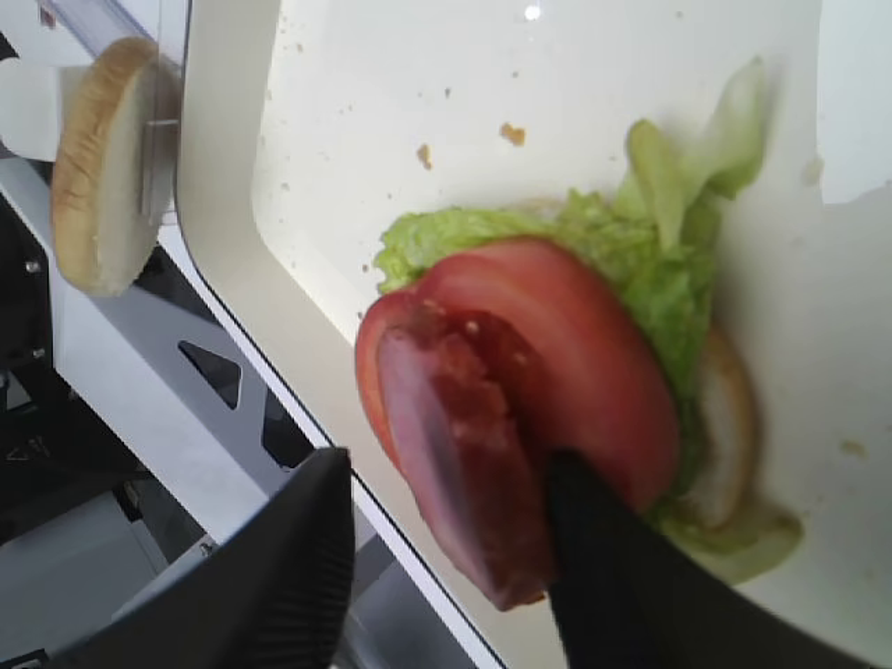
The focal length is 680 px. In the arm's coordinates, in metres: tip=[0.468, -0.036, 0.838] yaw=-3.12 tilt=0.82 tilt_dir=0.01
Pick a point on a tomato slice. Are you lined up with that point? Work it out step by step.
Tomato slice: pixel (586, 349)
Where the gripper would land if lowered vertically: (636, 394)
Offset right in the image ≈ 0.011 m, after correcting for the viewing angle (in raw pixels, the point is left of the landing spot)
Offset up in the image ≈ 0.026 m
Image right, in the arm's axes = (cos(yaw), sin(yaw)) = (cos(-3.12), sin(-3.12)) = (-1.000, -0.022)
Image up, in the arm's axes = (-sin(yaw), cos(yaw)) = (0.022, -1.000)
Move = offset right × image right + offset up × image up = 0.011 × (-1.000, -0.022) + 0.026 × (0.022, -1.000) = (-0.010, -0.026) m
Goal = tip + move = (0.468, -0.036) + (-0.010, -0.026) = (0.458, -0.062) m
Distance to move = √((-0.010)² + (-0.026)²) = 0.028 m
Lined up (within 0.02 m)? 0.028 ≥ 0.02, so no
